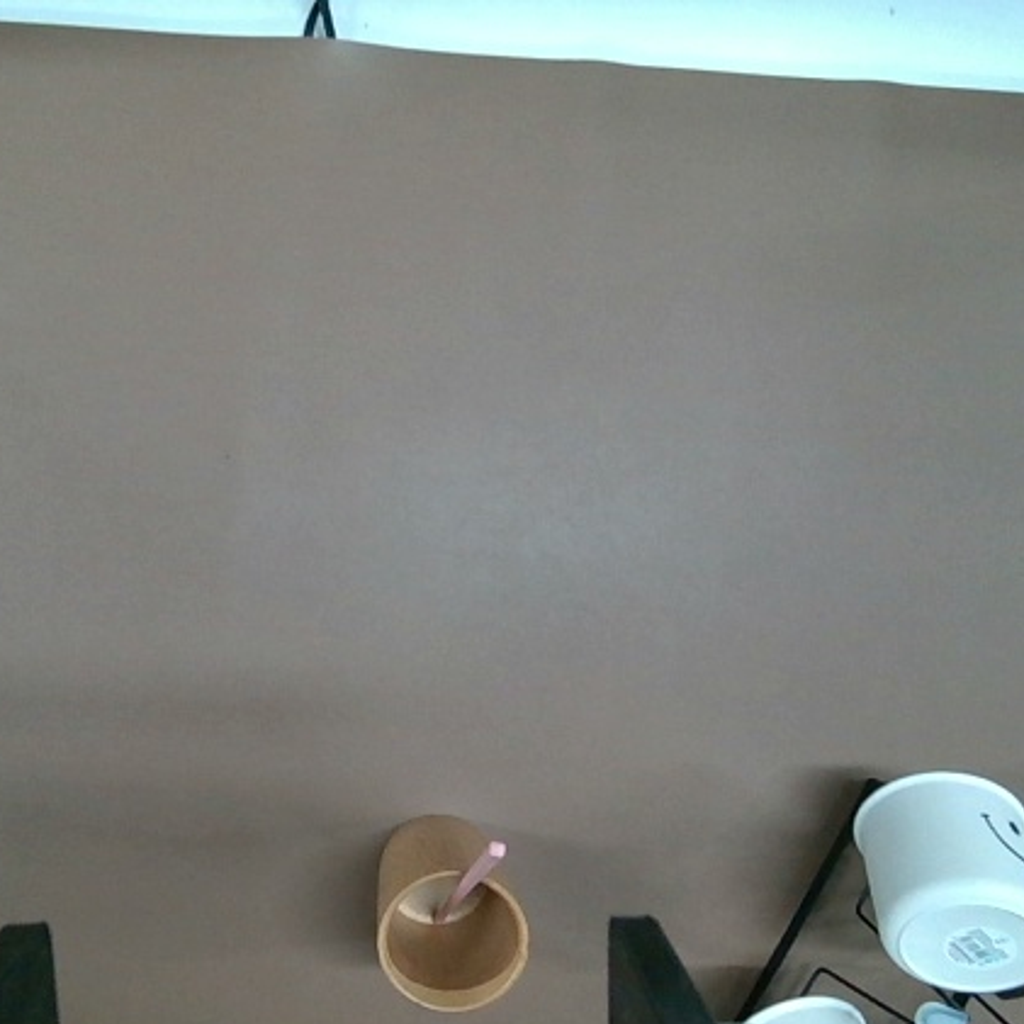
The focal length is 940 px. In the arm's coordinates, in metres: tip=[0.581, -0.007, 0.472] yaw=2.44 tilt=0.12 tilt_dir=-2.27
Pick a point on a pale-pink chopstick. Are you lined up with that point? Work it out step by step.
Pale-pink chopstick: pixel (492, 857)
Where the gripper would land: (376, 677)
Error right in the picture ≈ 0.062 m
Error up in the picture ≈ -0.083 m
Picture right, in the arm's axes = (cos(yaw), sin(yaw)) = (cos(2.44), sin(2.44)) = (-0.764, 0.645)
Picture up, in the arm's axes = (-sin(yaw), cos(yaw)) = (-0.645, -0.764)
Move = error right × picture right + error up × picture up = 0.062 × (-0.764, 0.645) + (-0.083) × (-0.645, -0.764) = (0.006, 0.103) m
New position = tip + move = (0.581, -0.007) + (0.006, 0.103) = (0.587, 0.096) m
Distance to move = √(0.006² + 0.103²) = 0.103 m
Lined up (within 0.02 m)? 0.103 ≥ 0.02, so no
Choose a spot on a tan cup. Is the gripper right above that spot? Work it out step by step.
Tan cup: pixel (453, 966)
Where the gripper would land: (376, 677)
Error right in the picture ≈ 0.045 m
Error up in the picture ≈ -0.166 m
Picture right, in the arm's axes = (cos(yaw), sin(yaw)) = (cos(2.44), sin(2.44)) = (-0.764, 0.645)
Picture up, in the arm's axes = (-sin(yaw), cos(yaw)) = (-0.645, -0.764)
Move = error right × picture right + error up × picture up = 0.045 × (-0.764, 0.645) + (-0.166) × (-0.645, -0.764) = (0.073, 0.156) m
New position = tip + move = (0.581, -0.007) + (0.073, 0.156) = (0.654, 0.149) m
Distance to move = √(0.073² + 0.156²) = 0.172 m
Lined up (within 0.02 m)? 0.172 ≥ 0.02, so no
